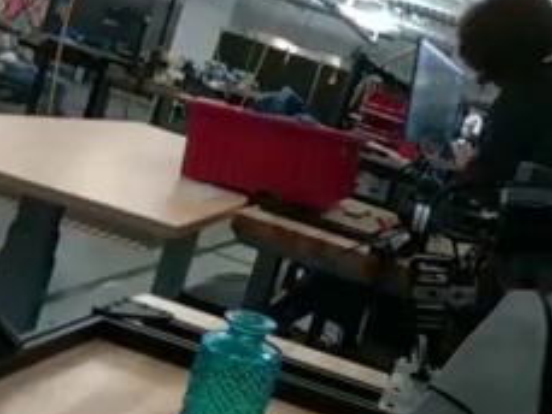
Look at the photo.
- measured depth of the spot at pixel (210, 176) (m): 2.17
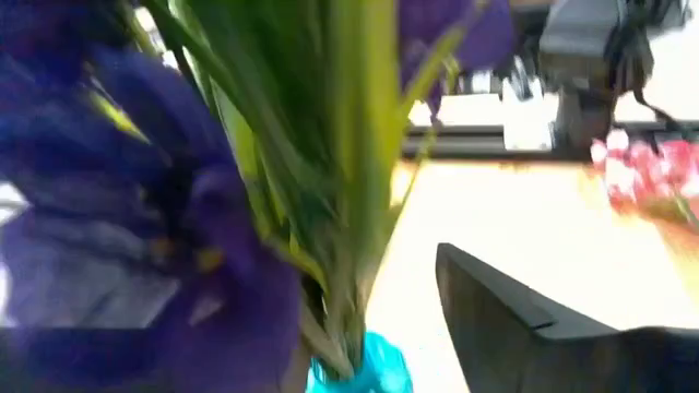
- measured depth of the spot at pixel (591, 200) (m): 0.35
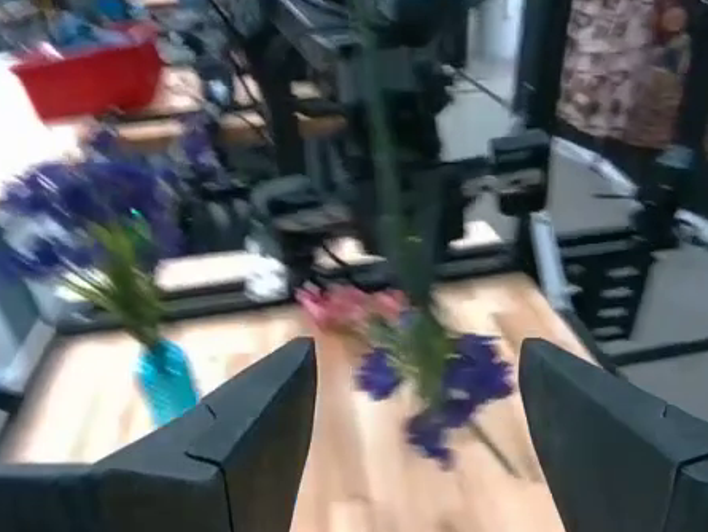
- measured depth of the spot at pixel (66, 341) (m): 0.77
